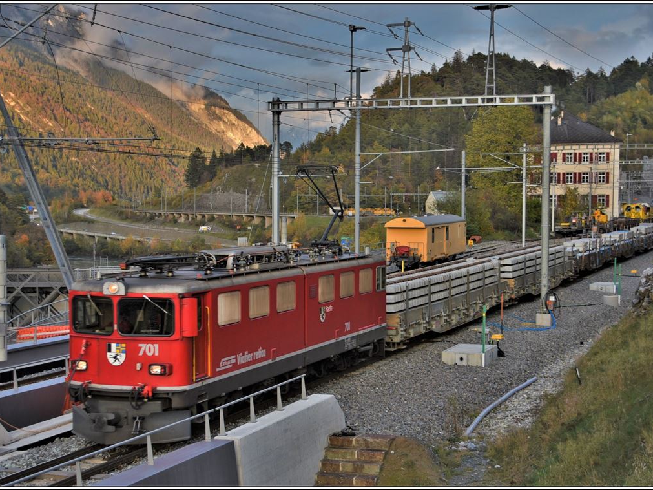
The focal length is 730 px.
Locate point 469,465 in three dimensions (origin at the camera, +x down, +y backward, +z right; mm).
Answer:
(3852, -12852, 2510)

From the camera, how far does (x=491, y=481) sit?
38.7 feet

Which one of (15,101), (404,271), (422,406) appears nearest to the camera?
(422,406)

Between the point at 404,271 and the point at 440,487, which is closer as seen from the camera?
the point at 440,487

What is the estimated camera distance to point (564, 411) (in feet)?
47.3

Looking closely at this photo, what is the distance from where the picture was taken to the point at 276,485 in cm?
1192

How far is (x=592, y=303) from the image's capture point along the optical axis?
32.5 m

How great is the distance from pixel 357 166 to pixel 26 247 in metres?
41.3

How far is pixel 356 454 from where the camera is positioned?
1331 centimetres

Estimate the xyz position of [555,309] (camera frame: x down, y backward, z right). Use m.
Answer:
(2.69, -30.82, 9.58)

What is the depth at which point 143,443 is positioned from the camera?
12095 millimetres

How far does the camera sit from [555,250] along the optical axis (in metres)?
36.7

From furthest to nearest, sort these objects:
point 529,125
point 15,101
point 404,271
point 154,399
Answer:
point 529,125 → point 15,101 → point 404,271 → point 154,399

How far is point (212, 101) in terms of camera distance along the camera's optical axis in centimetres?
5775

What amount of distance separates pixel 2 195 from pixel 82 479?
55.5 meters

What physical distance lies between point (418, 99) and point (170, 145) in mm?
45364

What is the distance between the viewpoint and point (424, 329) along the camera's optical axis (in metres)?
23.0

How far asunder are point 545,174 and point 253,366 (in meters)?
17.1

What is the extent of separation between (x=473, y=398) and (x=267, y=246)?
5.93 metres

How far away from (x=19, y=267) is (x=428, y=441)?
51.9 m

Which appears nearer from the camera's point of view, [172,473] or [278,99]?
[172,473]

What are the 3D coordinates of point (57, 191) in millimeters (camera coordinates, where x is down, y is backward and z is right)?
(-4747, -64701, -23934)

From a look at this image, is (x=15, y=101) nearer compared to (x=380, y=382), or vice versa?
(x=380, y=382)
